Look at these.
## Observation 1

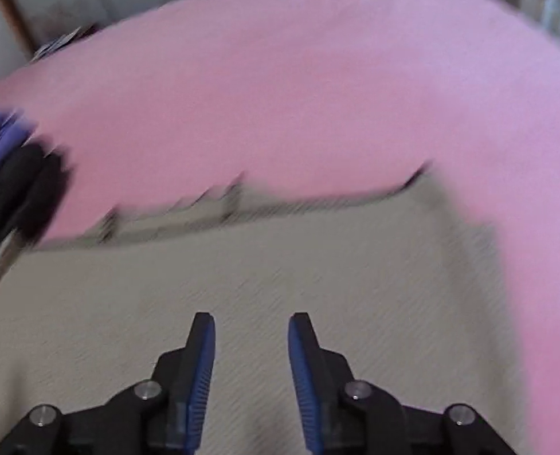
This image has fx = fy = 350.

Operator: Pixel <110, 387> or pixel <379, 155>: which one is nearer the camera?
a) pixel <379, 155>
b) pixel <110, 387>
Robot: b
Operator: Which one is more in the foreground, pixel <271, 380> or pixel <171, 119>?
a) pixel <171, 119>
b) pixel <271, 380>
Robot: b
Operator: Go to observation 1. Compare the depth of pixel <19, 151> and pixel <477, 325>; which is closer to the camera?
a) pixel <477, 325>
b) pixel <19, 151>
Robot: a
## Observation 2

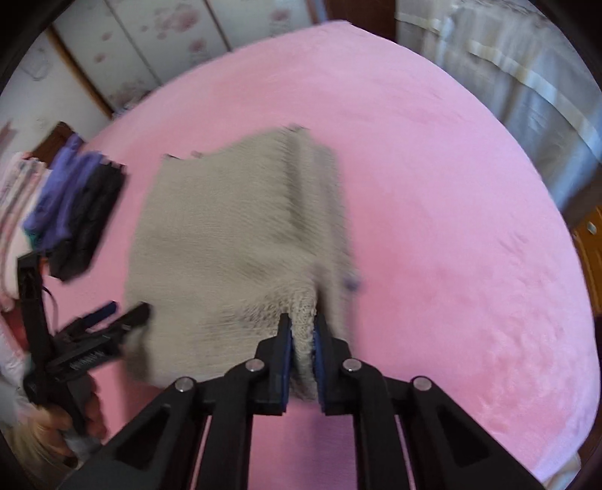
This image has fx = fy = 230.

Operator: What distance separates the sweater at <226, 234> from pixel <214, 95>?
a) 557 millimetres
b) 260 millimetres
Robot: a
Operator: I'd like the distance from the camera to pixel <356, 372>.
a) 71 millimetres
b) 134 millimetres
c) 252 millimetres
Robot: a
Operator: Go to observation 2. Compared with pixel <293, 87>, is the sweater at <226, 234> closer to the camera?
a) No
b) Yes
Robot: b
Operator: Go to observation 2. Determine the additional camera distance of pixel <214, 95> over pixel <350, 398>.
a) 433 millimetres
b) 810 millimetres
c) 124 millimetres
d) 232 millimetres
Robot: a
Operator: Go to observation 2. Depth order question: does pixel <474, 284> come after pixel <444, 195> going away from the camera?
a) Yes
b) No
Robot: b
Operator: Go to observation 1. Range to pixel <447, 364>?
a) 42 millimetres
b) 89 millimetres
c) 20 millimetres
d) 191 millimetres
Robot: d
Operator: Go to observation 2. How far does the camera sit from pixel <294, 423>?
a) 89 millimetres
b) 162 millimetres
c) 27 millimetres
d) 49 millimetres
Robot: b
